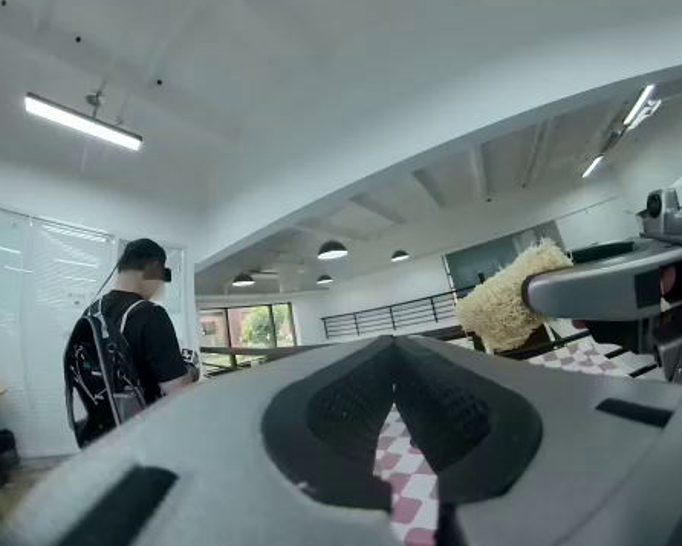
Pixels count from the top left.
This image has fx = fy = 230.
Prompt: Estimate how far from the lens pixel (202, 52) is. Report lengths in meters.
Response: Roughly 1.628 meters

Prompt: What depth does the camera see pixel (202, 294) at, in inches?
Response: Roughly 224.7 inches

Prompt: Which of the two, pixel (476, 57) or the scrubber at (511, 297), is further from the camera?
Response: Pixel (476, 57)

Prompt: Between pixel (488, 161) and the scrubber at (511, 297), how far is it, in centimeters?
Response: Roughly 562.0 centimeters

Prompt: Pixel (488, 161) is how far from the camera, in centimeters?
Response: Roughly 407.9 centimeters

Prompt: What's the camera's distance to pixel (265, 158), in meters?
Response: Roughly 2.407 meters

